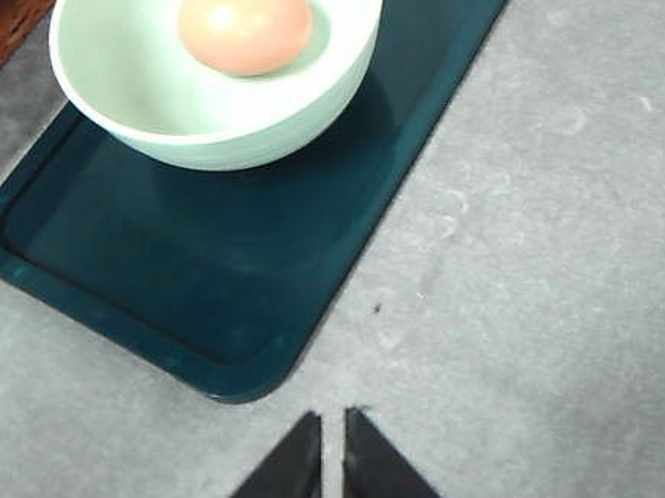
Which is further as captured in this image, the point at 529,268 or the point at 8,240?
the point at 8,240

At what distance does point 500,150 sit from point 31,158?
0.704ft

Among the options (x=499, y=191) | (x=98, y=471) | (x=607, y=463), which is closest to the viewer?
(x=607, y=463)

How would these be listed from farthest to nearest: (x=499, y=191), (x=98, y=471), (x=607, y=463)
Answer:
(x=499, y=191)
(x=98, y=471)
(x=607, y=463)

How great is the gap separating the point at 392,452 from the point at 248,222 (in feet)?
0.66

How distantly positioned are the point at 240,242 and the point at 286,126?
0.06 metres

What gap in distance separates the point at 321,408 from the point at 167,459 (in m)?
0.06

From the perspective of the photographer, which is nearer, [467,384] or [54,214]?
[467,384]

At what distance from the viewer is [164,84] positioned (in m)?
0.31

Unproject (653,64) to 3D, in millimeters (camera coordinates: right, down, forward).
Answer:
(140, -80, 305)

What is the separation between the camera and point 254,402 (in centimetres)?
26.7

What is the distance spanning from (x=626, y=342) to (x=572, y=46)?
13.9cm

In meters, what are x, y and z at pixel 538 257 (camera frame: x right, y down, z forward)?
(0.082, 0.003, 0.276)

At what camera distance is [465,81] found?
0.32 m

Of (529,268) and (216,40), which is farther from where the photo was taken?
(216,40)

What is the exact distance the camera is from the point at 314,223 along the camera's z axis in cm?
29.2

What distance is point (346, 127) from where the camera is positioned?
31.2 cm

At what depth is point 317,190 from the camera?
29.9 cm

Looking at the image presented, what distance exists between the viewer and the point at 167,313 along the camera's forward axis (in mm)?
283

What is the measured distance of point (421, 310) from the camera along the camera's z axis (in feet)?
0.90

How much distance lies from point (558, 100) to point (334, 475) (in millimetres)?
186

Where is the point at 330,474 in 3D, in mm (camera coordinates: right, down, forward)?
(-1, 83, 252)

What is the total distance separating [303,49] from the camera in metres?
0.31
